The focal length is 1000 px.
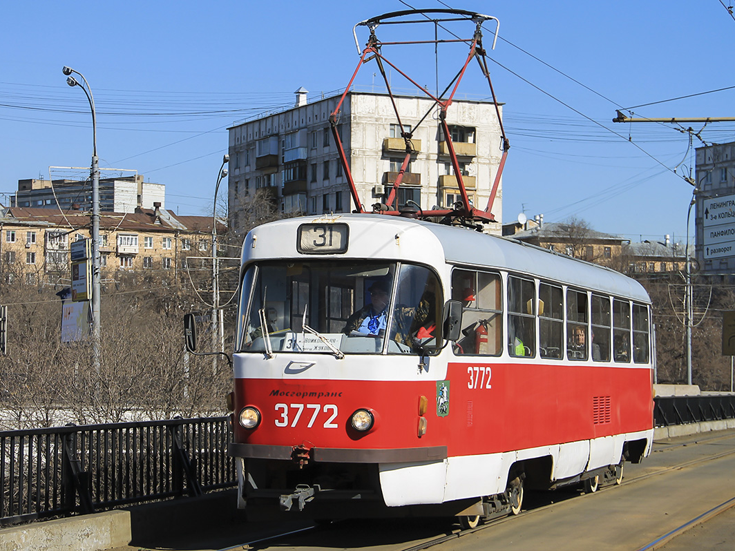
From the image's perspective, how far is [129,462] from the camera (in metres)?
10.1

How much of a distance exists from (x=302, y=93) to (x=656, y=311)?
30.2 metres

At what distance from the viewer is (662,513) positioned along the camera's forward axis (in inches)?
446

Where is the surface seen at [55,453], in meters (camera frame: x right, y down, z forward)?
(-2.85, 1.63, 9.18)

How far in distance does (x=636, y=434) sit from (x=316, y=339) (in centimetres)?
742

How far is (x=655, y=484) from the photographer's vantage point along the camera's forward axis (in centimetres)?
1448

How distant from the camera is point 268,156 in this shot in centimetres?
7408

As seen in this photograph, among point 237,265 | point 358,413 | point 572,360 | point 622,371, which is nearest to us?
point 358,413

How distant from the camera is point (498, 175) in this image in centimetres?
1293

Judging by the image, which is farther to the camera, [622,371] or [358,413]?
[622,371]

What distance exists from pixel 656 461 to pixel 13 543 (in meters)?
13.4

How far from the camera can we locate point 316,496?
843 centimetres

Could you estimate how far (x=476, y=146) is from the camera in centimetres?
6794

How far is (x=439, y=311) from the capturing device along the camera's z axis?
29.0 feet

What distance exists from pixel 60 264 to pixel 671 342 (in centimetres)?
4627

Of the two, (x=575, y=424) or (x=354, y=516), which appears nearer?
(x=354, y=516)

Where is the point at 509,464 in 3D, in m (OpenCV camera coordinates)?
(1.40, 1.86, 9.81)

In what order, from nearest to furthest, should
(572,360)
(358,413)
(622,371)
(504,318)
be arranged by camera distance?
1. (358,413)
2. (504,318)
3. (572,360)
4. (622,371)

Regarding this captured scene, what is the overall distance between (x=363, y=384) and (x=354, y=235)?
4.46 ft

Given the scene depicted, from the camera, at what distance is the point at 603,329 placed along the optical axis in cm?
1288

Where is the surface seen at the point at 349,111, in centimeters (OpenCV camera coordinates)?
(-116, -1080, 6572)

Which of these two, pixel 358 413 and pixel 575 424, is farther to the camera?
pixel 575 424

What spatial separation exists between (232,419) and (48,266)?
240 ft
